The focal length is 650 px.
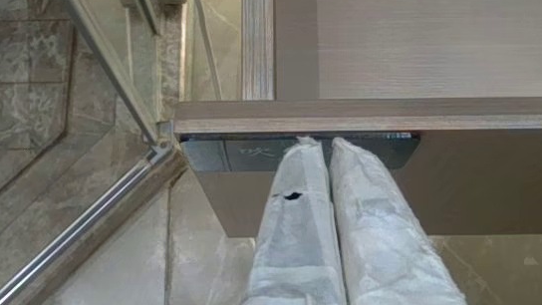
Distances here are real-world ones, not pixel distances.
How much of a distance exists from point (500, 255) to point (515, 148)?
456 mm

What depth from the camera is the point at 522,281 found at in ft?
2.273

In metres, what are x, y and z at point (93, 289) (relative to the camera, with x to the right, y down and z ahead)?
(-0.194, 0.150, 0.692)

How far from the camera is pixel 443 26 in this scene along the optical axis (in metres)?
0.502

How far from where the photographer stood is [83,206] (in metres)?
0.690

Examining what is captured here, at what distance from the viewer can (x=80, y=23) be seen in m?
0.425

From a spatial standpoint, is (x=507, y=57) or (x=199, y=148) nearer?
(x=199, y=148)

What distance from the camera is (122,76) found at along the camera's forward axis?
0.550 m

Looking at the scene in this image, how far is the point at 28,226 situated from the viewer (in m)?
0.678

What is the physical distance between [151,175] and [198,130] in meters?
0.457

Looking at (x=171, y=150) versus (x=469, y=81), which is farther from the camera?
(x=171, y=150)

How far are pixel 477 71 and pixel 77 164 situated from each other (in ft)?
1.433

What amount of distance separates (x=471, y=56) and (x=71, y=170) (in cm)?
44.0

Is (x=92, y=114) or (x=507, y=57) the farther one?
(x=92, y=114)

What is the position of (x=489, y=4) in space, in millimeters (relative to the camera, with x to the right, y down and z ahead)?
(166, -112, 507)

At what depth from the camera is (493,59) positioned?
49.4 centimetres

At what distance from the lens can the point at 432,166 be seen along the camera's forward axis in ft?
1.002

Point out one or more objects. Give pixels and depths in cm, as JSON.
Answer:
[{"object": "small dark label", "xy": [238, 154], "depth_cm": 28.4}]
